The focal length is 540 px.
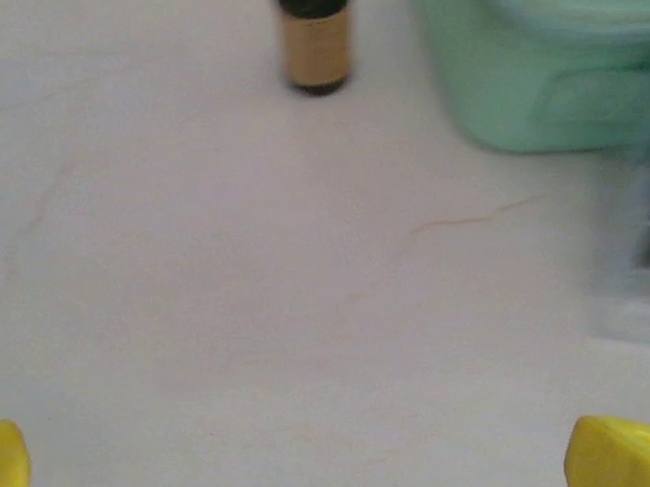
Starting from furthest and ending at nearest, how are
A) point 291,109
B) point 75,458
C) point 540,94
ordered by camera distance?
point 291,109
point 540,94
point 75,458

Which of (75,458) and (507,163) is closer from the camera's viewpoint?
(75,458)

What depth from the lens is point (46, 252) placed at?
28.9cm

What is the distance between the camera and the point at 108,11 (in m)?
0.384

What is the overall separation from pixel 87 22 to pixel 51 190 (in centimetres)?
14.8

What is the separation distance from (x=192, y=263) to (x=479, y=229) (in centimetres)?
15.1

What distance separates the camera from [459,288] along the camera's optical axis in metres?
0.271

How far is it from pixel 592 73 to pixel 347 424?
0.634 feet

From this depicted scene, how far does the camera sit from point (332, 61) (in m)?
0.312

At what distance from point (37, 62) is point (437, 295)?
311mm

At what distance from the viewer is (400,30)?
0.359 meters

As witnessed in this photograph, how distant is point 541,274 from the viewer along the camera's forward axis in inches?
10.73

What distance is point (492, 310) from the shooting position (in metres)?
0.265

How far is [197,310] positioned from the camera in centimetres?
27.0

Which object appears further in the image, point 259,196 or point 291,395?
point 259,196

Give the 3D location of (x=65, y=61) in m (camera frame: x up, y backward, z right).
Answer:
(0.127, -0.362, -0.180)

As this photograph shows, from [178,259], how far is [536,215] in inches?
7.44

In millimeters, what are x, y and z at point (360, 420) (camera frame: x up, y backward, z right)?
(-79, -242, 15)

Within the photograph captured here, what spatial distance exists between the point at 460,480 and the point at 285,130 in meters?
0.208

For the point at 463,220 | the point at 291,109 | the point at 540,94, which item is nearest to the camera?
the point at 540,94

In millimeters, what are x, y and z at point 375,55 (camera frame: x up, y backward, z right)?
(120, -349, 32)

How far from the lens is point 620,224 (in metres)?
0.280

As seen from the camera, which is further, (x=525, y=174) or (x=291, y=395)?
(x=525, y=174)
